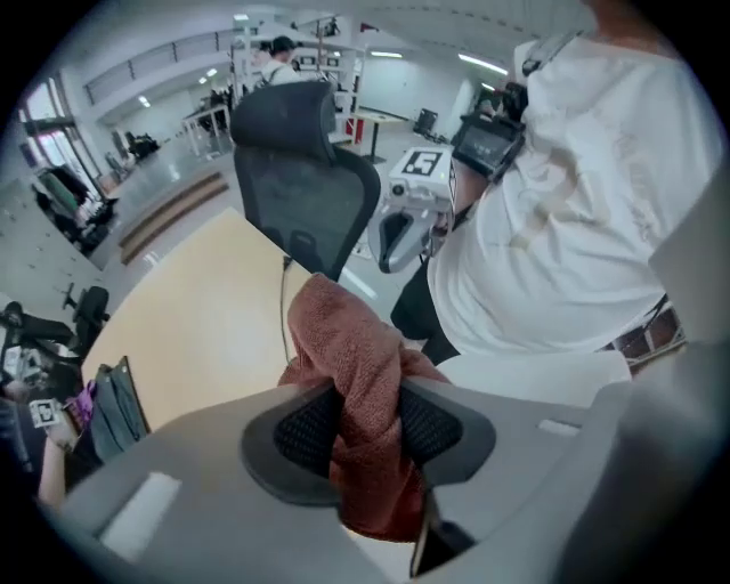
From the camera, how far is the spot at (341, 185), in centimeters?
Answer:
35.4 centimeters
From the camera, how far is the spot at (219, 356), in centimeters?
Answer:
32.1 centimeters
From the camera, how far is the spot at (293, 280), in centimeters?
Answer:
44.4 centimeters
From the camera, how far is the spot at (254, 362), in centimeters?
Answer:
33.3 centimeters
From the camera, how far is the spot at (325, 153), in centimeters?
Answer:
28.7 centimeters
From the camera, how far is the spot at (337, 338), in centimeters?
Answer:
9.7 centimeters
